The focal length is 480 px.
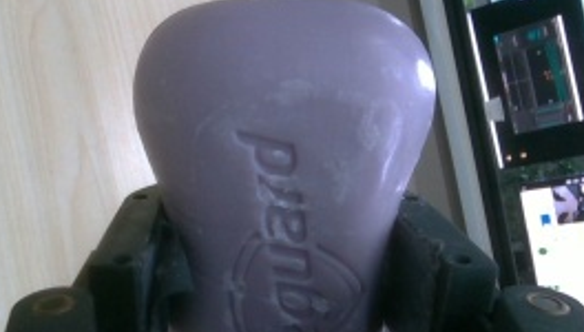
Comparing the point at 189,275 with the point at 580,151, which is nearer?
the point at 189,275

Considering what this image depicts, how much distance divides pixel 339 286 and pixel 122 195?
0.204 metres

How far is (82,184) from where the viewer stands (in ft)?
0.748

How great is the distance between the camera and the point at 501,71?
5.403ft

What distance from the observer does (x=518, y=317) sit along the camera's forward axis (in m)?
0.065

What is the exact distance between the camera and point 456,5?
4.607 ft

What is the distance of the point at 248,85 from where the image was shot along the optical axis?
71 millimetres

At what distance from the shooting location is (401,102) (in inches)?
2.96

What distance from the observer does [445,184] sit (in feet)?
4.569

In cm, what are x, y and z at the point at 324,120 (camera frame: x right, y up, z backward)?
(0.4, 0.7, -7.3)

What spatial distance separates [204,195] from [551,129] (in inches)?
68.36

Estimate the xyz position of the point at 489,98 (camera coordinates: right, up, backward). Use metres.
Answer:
(0.623, 0.213, -1.642)

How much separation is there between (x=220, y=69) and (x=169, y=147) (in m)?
0.014

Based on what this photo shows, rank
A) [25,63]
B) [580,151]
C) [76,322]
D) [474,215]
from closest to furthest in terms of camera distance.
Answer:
[76,322] → [25,63] → [474,215] → [580,151]

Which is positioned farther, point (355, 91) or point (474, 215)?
point (474, 215)

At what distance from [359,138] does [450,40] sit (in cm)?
137.6

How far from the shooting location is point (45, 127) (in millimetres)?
212

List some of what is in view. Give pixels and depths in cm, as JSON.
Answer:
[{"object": "purple soap bar", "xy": [286, 244], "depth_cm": 7.3}]
